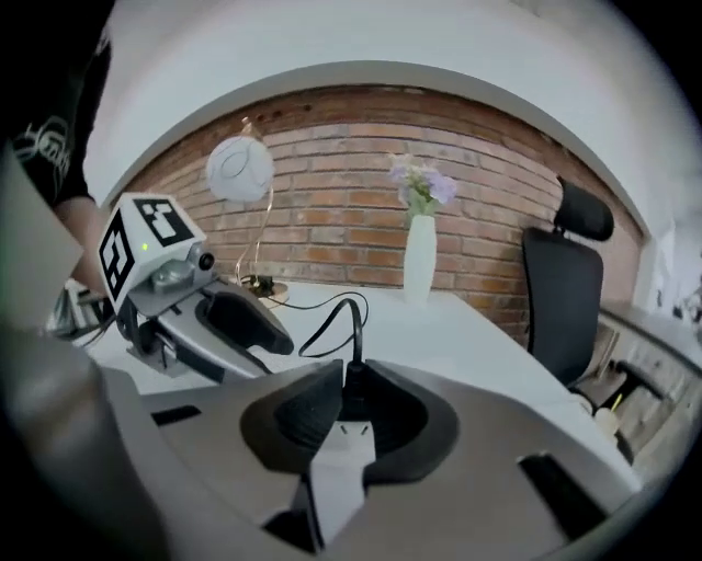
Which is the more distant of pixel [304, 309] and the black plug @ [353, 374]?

pixel [304, 309]

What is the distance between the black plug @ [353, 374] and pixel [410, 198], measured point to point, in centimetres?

36.7

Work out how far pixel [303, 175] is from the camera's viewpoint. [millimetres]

479

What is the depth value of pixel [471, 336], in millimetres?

253

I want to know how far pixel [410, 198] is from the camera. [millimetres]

341

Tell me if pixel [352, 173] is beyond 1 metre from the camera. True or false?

false

